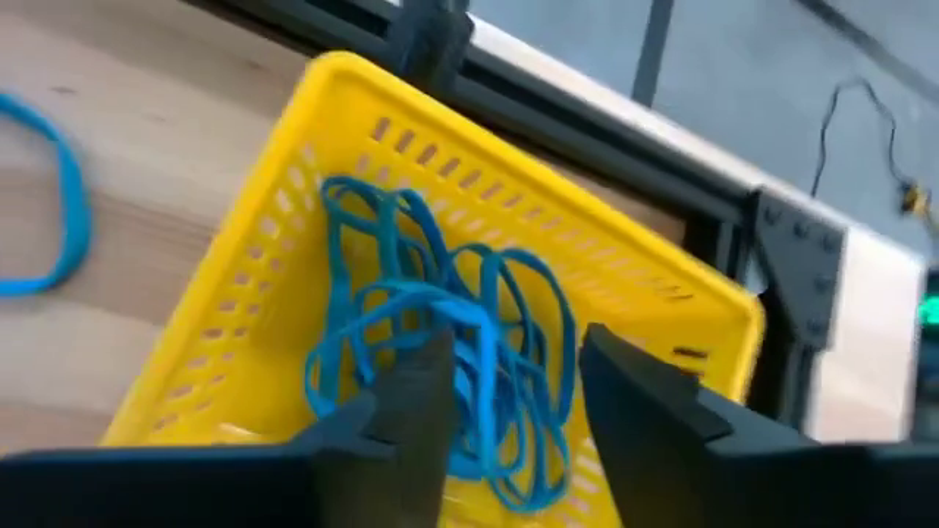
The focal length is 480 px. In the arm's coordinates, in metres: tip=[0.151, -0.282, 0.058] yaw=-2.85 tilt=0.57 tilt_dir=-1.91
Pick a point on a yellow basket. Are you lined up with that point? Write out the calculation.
Yellow basket: at (216, 393)
Going straight down, the gripper lands at: (468, 334)
Gap right in the picture ≈ -0.071 m
Gap up in the picture ≈ -0.016 m
Picture right, in the arm's axes = (cos(yaw), sin(yaw)) = (cos(-2.85), sin(-2.85)) = (-0.958, -0.287)
Picture up, in the arm's axes = (-sin(yaw), cos(yaw)) = (0.287, -0.958)
Move = gap right × picture right + gap up × picture up = -0.071 × (-0.958, -0.287) + (-0.016) × (0.287, -0.958) = (0.063, 0.036) m
New position = tip + move = (0.151, -0.282) + (0.063, 0.036) = (0.214, -0.246) m
Length of the move = √(0.063² + 0.036²) = 0.073 m
Lined up (within 0.02 m)? 0.073 ≥ 0.02, so no
